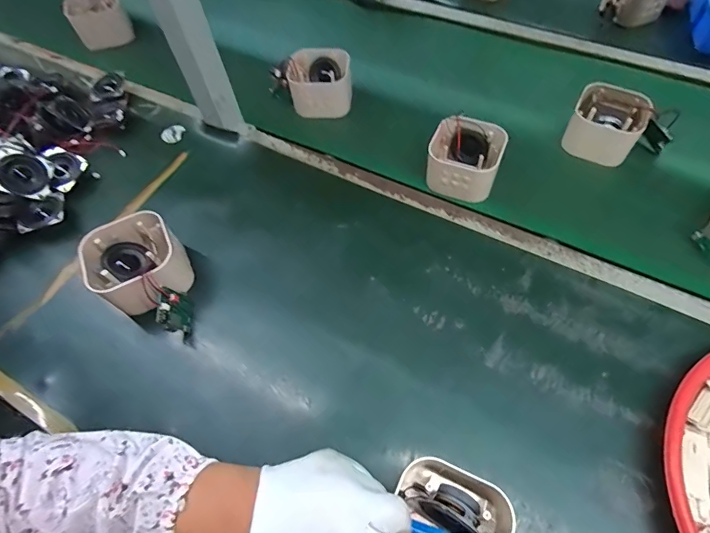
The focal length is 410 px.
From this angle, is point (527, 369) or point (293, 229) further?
point (293, 229)

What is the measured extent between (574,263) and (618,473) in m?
0.218

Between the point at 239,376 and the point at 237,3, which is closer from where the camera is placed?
the point at 239,376

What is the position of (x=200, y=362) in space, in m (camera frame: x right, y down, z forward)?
(-0.158, 0.099, 0.432)

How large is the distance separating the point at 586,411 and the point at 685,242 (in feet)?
0.824

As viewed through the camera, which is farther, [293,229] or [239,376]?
[293,229]

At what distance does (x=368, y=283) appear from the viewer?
46.7cm

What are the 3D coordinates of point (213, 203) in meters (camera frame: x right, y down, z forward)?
(-0.181, -0.082, 0.542)

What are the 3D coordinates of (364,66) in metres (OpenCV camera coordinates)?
(0.020, -0.357, 0.725)

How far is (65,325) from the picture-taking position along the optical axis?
475 mm

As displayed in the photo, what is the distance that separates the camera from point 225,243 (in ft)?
1.689

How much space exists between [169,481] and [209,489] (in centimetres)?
3.1

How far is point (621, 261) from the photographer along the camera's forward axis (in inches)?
17.69

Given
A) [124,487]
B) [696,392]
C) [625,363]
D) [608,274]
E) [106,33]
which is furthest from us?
[106,33]

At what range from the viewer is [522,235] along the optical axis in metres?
0.482

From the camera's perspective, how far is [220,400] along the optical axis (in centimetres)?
41.3

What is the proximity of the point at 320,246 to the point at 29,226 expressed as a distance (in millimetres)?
358

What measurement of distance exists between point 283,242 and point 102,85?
1.400 feet

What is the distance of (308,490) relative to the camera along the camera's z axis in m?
0.297

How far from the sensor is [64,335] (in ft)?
1.538

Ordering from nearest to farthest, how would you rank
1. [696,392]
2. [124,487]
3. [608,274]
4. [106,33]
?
[124,487], [696,392], [608,274], [106,33]

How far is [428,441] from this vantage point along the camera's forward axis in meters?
0.384

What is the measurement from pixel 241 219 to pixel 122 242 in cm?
13.2
